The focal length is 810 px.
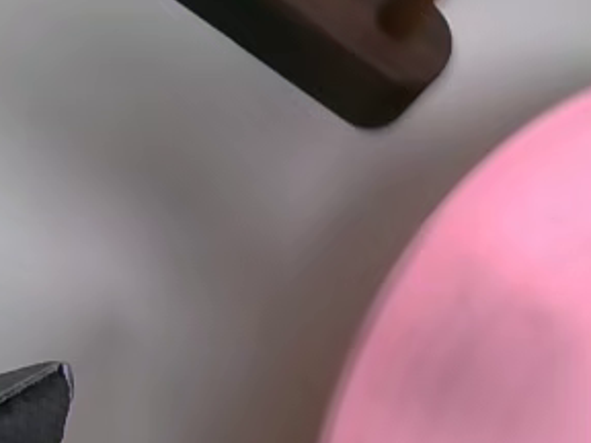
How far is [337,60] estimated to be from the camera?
176 mm

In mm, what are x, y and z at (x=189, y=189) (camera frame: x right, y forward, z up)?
(-21, 163, 6)

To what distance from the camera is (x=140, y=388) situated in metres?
0.144

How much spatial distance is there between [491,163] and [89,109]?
0.078 metres

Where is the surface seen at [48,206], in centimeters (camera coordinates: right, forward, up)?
(-4.6, 15.1, 0.3)

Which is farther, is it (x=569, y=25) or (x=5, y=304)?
(x=569, y=25)

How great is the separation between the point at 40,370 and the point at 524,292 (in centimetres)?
9.7

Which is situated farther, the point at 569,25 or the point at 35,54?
the point at 569,25

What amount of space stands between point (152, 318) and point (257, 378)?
2.3 centimetres

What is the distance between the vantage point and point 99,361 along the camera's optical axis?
0.143 m

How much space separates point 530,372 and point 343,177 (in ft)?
0.186

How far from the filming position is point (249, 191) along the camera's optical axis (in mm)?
168

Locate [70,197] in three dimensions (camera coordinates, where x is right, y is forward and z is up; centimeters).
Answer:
(-4.2, 15.3, 0.4)

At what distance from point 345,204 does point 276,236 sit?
0.061 feet

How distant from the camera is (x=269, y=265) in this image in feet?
0.532

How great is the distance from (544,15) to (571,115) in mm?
56

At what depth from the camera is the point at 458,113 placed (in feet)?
0.629

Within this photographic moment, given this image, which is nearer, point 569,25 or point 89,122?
point 89,122

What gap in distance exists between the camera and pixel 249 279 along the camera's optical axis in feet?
0.523

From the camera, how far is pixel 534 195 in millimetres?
158

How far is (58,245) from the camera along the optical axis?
0.149 m
